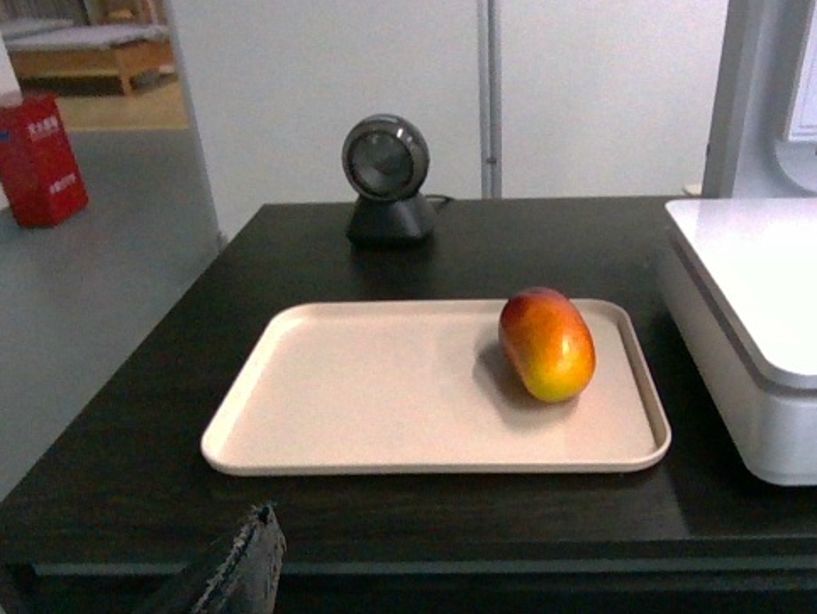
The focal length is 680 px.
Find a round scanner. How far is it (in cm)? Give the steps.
Pixel: (387, 178)
Edge pixels: (385, 114), (391, 244)
Apparent span = sqrt((391 - 385)^2 + (244 - 114)^2) = 130 px
True span: about 13.6 cm
Distance = focal length * true span / apparent span = 680 * 13.6 / 130 = 71.1 cm
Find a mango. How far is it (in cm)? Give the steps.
Pixel: (546, 346)
Edge pixels: (510, 364), (588, 326)
Apparent span = sqrt((588 - 510)^2 + (364 - 326)^2) = 87 px
True span: about 6.1 cm
Distance = focal length * true span / apparent span = 680 * 6.1 / 87 = 47.7 cm
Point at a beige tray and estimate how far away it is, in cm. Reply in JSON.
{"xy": [358, 401], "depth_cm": 49.4}
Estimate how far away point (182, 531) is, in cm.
39.1
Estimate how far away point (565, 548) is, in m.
0.380
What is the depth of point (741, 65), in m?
0.626
